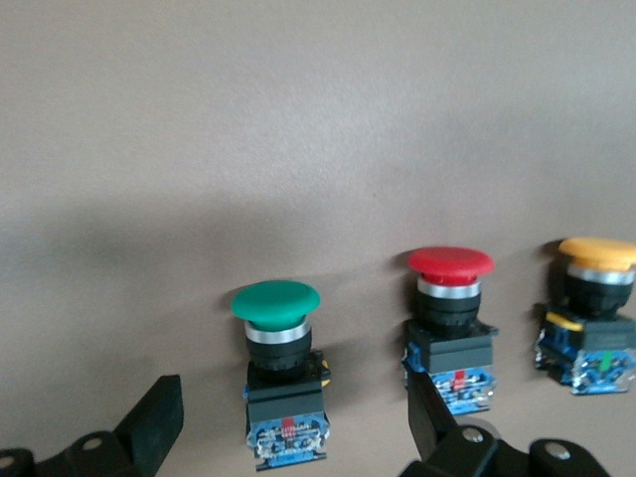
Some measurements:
Euclidean the red-capped button @ (451,324)–the orange-capped button @ (593,313) ... 3 inches.
Euclidean the surface at (419,292)–the surface at (21,354) ... 7 inches.
Euclidean the surface at (321,226)–the surface at (116,169) ... 4 inches.
Euclidean the surface at (411,298)–the surface at (352,420) ... 3 inches.
the surface at (21,354)/the surface at (352,420) farther from lens ... The surface at (352,420).
estimated depth of the orange-capped button @ (593,313) ... 8 inches.
